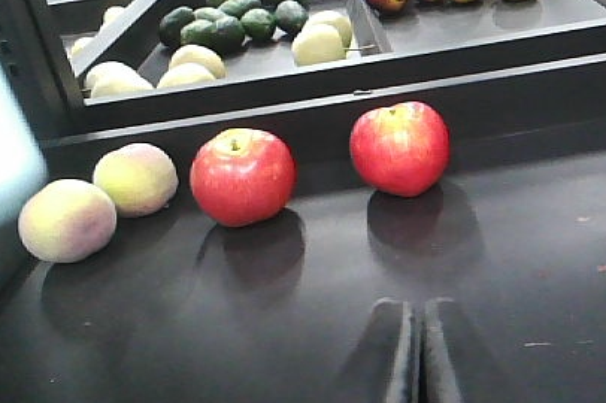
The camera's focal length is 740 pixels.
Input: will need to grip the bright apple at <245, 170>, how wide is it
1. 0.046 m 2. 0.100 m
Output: 2.
